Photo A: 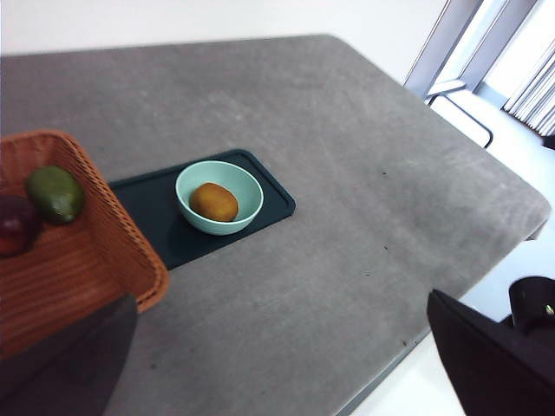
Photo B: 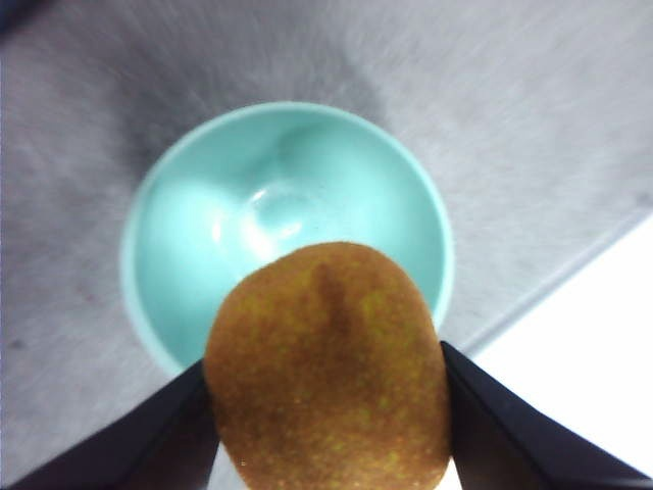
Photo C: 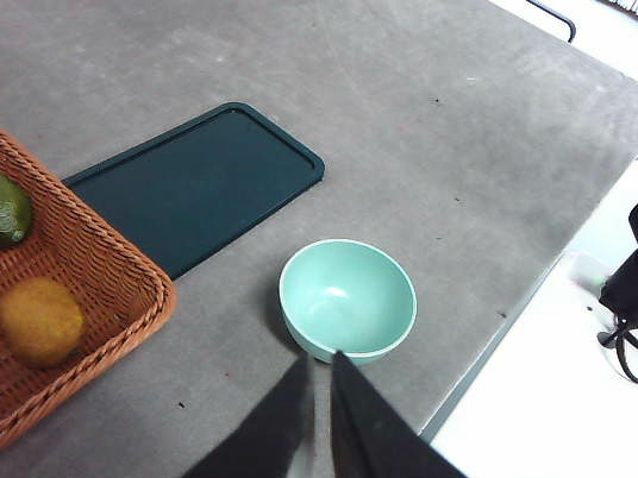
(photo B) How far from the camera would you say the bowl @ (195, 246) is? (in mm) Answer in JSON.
{"estimate_mm": 206}

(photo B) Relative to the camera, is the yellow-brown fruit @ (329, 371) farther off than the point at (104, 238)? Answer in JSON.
{"estimate": false}

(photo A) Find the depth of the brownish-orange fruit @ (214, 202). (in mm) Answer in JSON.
{"estimate_mm": 539}

